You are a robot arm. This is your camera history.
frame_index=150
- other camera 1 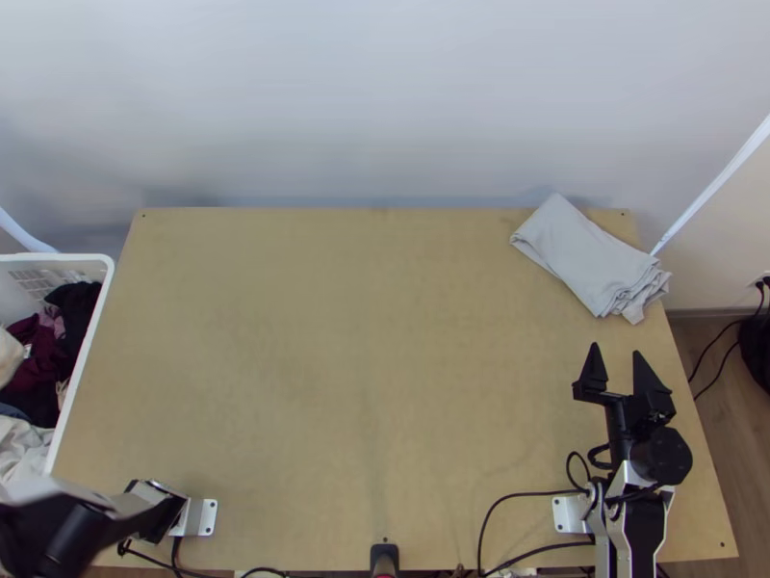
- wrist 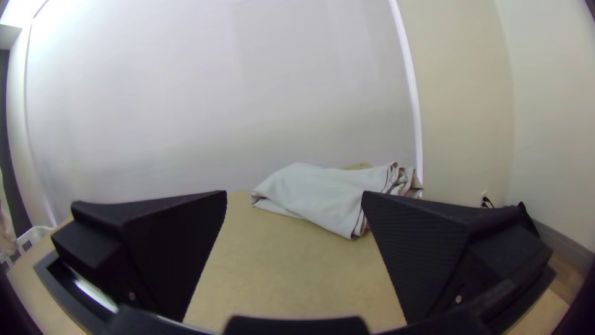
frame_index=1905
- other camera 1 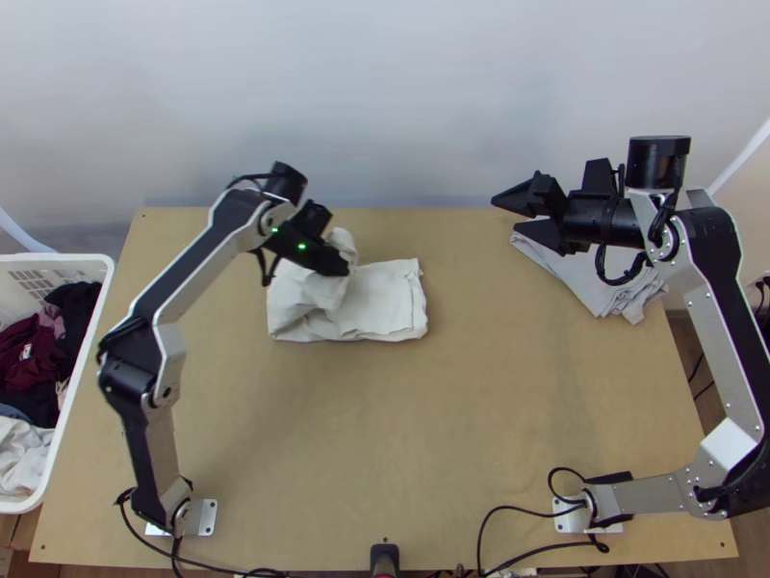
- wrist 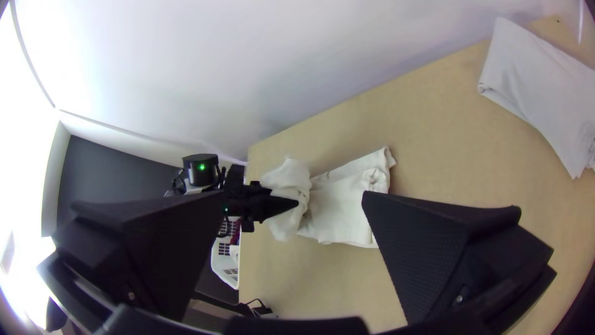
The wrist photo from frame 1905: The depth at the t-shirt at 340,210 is 430mm.
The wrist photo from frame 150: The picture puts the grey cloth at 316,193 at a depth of 383mm.
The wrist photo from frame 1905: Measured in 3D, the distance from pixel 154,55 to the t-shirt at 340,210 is 643mm.
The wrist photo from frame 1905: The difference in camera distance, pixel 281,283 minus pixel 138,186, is -796mm.
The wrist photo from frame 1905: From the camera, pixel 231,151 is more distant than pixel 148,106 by 495mm.
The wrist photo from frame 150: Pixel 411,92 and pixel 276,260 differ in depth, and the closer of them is pixel 276,260.
